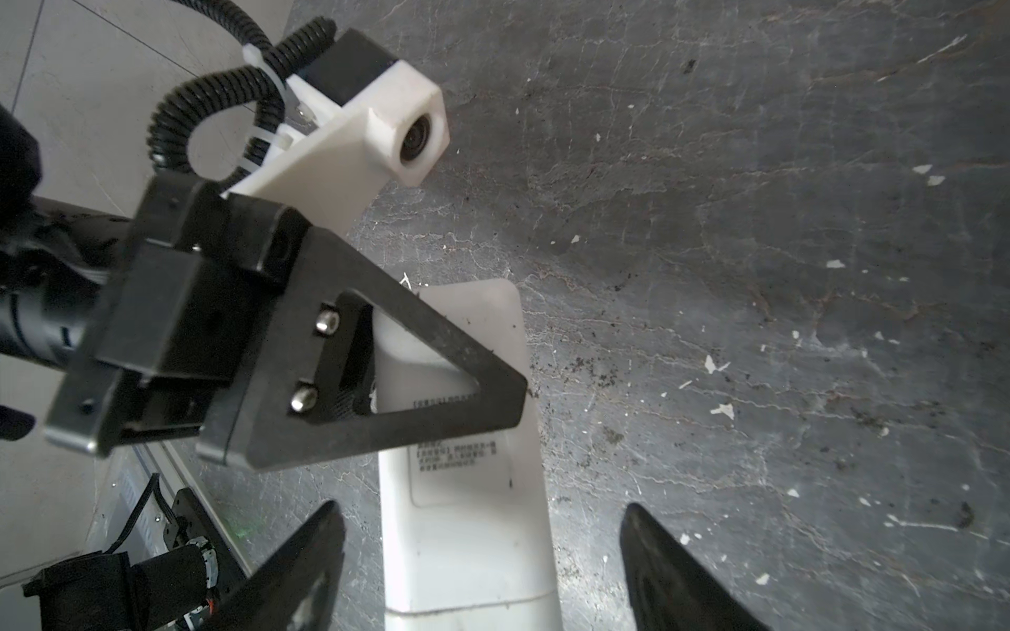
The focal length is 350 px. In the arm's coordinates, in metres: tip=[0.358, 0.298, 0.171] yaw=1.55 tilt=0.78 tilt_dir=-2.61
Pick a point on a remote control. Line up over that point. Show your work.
Remote control: pixel (464, 519)
Going straight down, the gripper lands at: (504, 500)
Offset right in the image ≈ -0.011 m
Offset up in the image ≈ -0.005 m
Image right, in the arm's axes = (cos(yaw), sin(yaw)) = (cos(1.55), sin(1.55)) = (0.021, 1.000)
Image up, in the arm's axes = (-sin(yaw), cos(yaw)) = (-1.000, 0.021)
Move = offset right × image right + offset up × image up = -0.011 × (0.021, 1.000) + (-0.005) × (-1.000, 0.021) = (0.005, -0.011) m
New position = tip + move = (0.358, 0.298) + (0.005, -0.011) = (0.363, 0.287) m
Distance to move = √(0.005² + (-0.011)²) = 0.012 m
Already lined up (within 0.02 m)? 0.012 < 0.02, so yes
